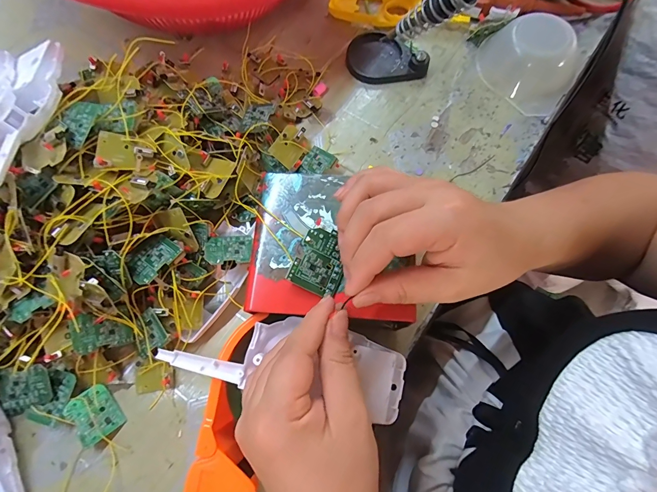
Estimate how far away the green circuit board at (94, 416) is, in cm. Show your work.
Opposite edges: (77, 433), (119, 405)
True size ≈ 4.3 cm
Size in pixels = sqrt((119 - 77)^2 + (433 - 405)^2) = 50 px
Focal length ≈ 340 px
Depth = focal length * true size / size in pixels = 340 * 4.3 / 50 = 29.2 cm
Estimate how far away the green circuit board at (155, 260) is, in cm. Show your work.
Opposite edges: (133, 281), (174, 241)
True size ≈ 4.8 cm
Size in pixels = sqrt((174 - 133)^2 + (281 - 241)^2) = 57 px
Depth = focal length * true size / size in pixels = 340 * 4.8 / 57 = 28.6 cm
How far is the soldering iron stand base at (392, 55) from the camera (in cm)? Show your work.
Opposite edges: (345, 58), (430, 58)
True size ≈ 9.8 cm
Size in pixels = 430 - 345 = 85 px
Depth = focal length * true size / size in pixels = 340 * 9.8 / 85 = 39.2 cm
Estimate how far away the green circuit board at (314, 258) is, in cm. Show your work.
Opposite edges: (321, 228), (321, 297)
True size ≈ 4.7 cm
Size in pixels = 297 - 228 = 69 px
Depth = focal length * true size / size in pixels = 340 * 4.7 / 69 = 23.2 cm
